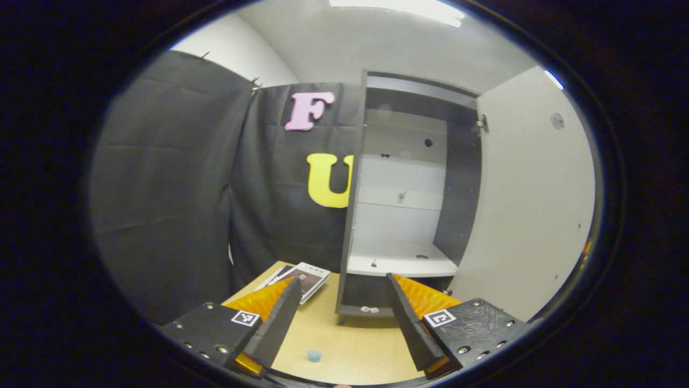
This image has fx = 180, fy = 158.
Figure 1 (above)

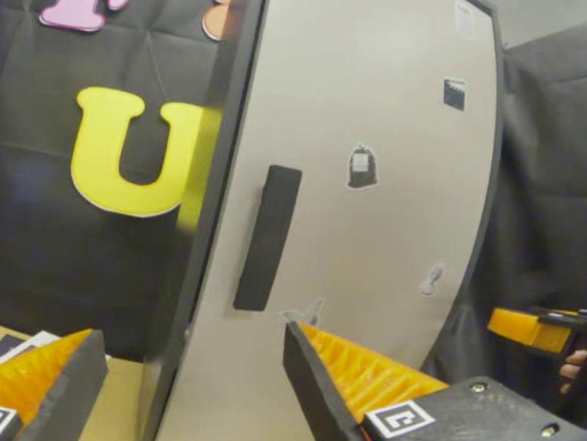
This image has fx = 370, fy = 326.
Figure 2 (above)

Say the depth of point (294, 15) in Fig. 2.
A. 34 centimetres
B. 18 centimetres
A
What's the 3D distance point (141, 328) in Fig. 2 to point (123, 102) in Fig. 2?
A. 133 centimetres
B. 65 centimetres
B
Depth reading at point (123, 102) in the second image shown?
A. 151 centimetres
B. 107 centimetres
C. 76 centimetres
C
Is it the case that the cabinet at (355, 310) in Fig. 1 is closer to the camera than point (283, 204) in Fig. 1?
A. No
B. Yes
B
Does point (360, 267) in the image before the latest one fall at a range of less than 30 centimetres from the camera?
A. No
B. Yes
A
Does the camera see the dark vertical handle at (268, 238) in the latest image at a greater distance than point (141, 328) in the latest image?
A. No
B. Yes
A
